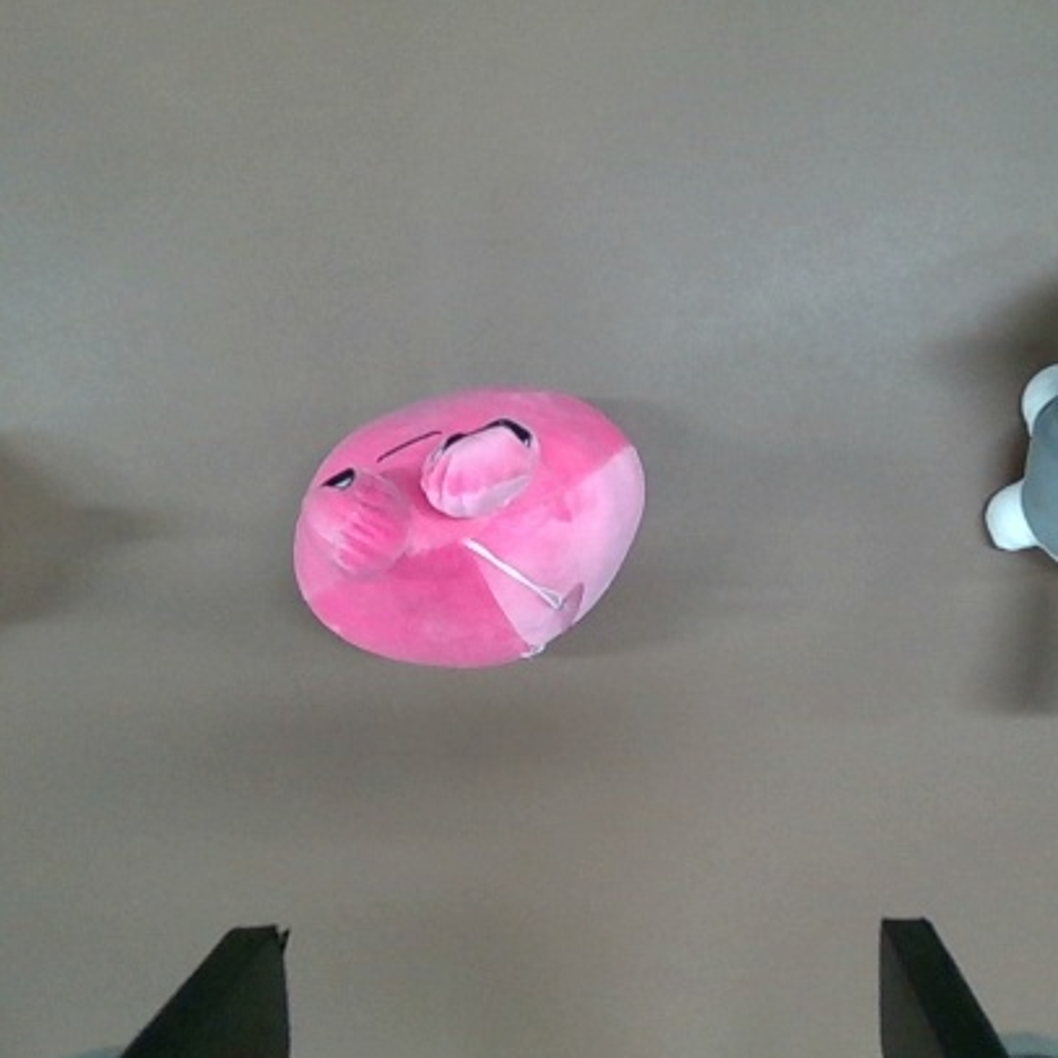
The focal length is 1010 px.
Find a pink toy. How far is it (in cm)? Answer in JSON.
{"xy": [469, 523], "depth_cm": 46.6}
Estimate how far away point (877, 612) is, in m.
0.624
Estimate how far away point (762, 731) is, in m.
0.638
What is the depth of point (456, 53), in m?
0.573
